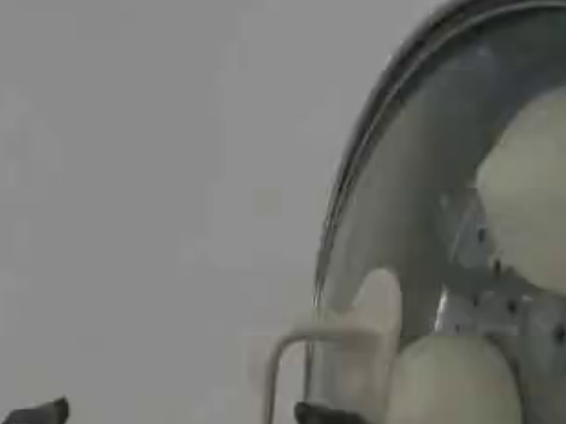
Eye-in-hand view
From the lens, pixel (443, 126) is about 28cm away.
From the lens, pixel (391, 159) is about 30cm away.
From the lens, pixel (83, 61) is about 50cm away.
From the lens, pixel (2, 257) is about 49cm away.
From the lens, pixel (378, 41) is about 56cm away.
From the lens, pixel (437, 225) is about 32cm away.
